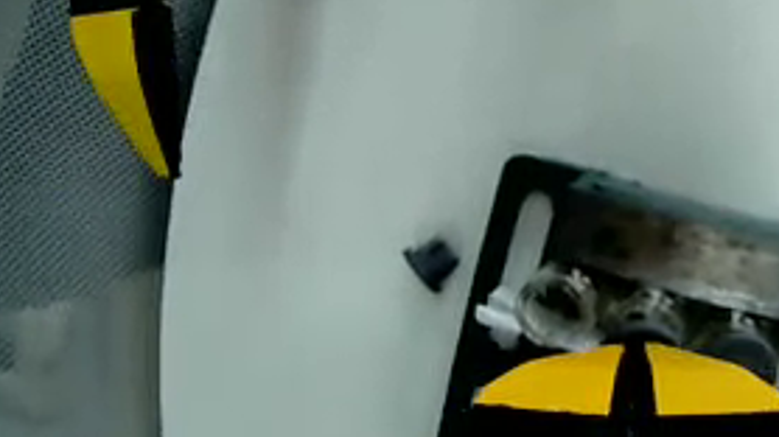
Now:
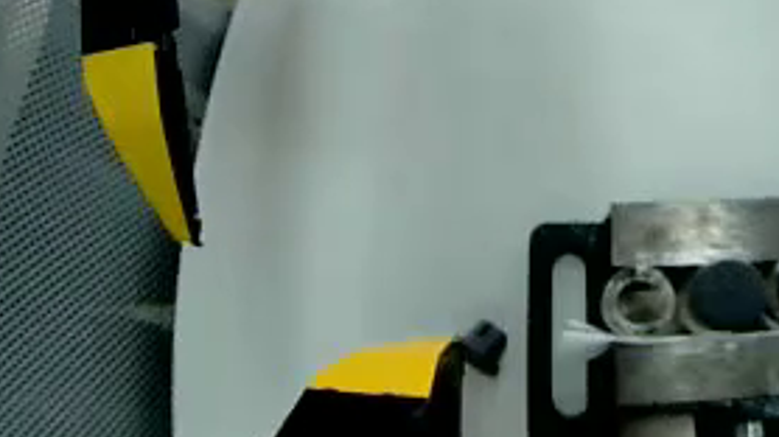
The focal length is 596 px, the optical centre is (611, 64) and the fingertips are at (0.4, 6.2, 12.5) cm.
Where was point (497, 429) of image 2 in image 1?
[429, 343]
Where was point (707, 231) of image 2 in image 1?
[661, 252]
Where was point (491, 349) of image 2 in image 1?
[438, 270]
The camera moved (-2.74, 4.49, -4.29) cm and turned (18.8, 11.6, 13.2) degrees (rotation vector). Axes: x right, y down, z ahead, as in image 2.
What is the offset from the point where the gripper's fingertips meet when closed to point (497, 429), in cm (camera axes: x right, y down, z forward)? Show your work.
Match in image 1: (429, 343)
Lens distortion: significant, but it mostly cancels in the depth
Corrected for the turn = (429, 343) rotated by (-18.8, -11.6, -13.2) degrees = (337, 752)
Parallax in y = 752 - 429 = 323 px
Pixels from centre = 752 - 64 = 688 px
Depth = (focal length × move down - pixels from centre × move ahead) / parallax = (596 × 4.49 - 688 × (-4.29)) / 323 = (2676.04 - (-2951.52)) / 323 = 5627.56 / 323 = 17.4 cm
Right of the camera ≈ -3.9 cm
Down from the camera ≈ 12.5 cm
Offset = (right, down, depth) - fingertips = (-3.9, 12.5, 17.4) - (0.4, 6.2, 12.5) = (-4.3, 6.3, 4.9) cm
Would closing now pinch that exact spot? no
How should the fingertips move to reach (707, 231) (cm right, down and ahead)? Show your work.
Match in image 1: (661, 252)
Lens distortion: small
Corrected for the turn = (661, 252) rotated by (-18.8, -11.6, -13.2) degrees = (612, 493)
Parallax in y = 493 - 231 = 262 px
Pixels from centre = 493 - 64 = 429 px
Depth = (focal length × move down - pixels from centre × move ahead) / parallax = (596 × 4.49 - 429 × (-4.29)) / 262 = (2676.04 - (-1840.41)) / 262 = 4516.45 / 262 = 17.2 cm
Right of the camera ≈ 2.9 cm
Down from the camera ≈ 5.0 cm
Offset = (right, down, depth) - fingertips = (2.9, 5.0, 17.2) - (0.4, 6.2, 12.5) = (2.5, -1.2, 4.7) cm
Would closing now pinch that exact spot? no
